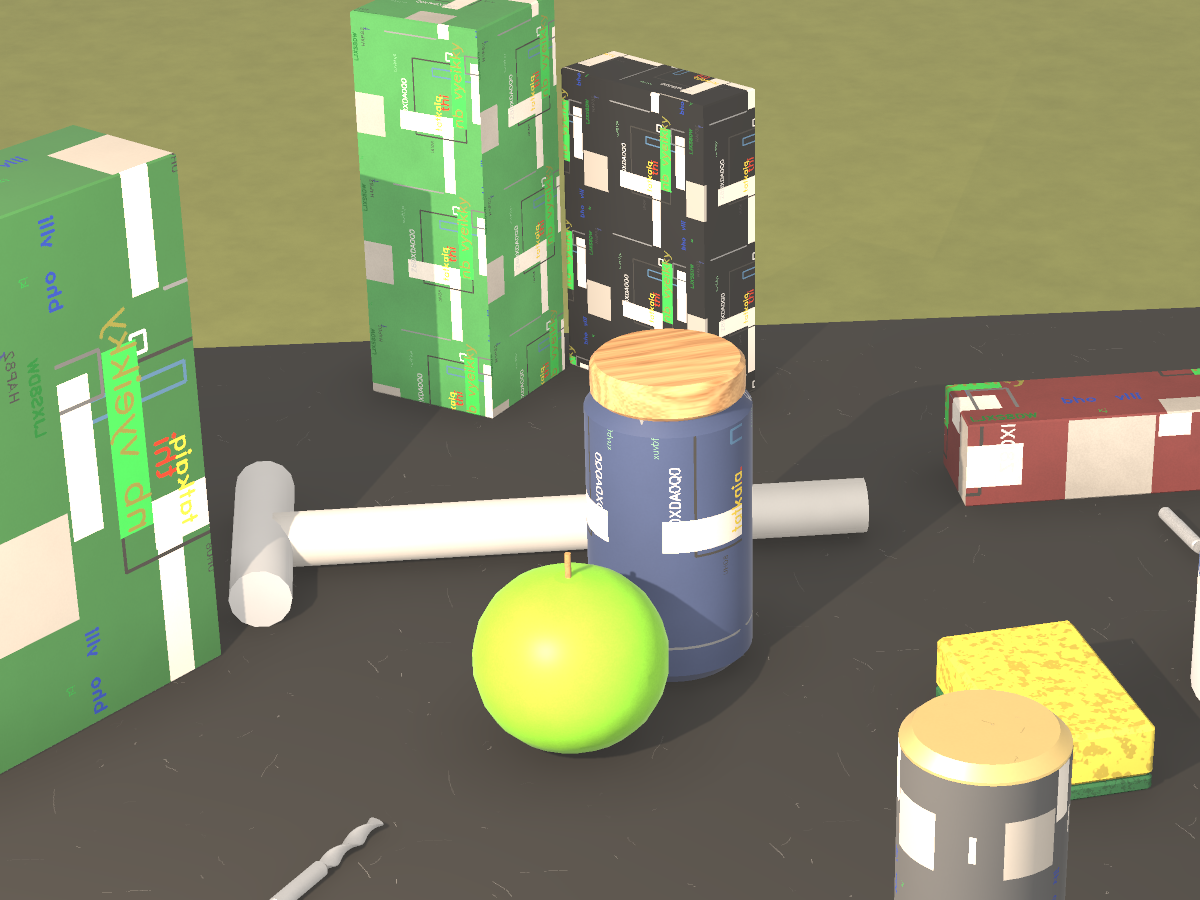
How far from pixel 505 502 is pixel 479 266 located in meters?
0.16

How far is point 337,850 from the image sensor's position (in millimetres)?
1052

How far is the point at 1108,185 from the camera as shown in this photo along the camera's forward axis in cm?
354.9

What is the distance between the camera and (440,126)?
135.6cm

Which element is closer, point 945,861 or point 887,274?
point 945,861

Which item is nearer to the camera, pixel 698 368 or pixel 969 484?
pixel 698 368

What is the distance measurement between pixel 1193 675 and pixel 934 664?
0.10 m

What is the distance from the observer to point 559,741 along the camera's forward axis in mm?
1095

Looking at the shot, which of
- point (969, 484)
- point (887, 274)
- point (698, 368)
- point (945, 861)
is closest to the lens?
point (945, 861)

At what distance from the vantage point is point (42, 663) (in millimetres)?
1118

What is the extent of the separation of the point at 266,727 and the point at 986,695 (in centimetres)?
36.1

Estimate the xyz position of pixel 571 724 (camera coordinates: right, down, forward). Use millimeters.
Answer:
(-11, 104, 1088)

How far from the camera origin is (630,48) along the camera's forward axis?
411.0cm

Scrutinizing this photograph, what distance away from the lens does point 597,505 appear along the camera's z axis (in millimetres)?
1147

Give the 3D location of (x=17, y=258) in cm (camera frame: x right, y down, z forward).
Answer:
(-21.5, -7.1, 105.5)

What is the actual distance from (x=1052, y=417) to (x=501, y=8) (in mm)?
323

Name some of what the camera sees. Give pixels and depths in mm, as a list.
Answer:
- jar (675, 487): 1126 mm

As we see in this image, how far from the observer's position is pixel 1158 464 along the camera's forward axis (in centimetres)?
131.0
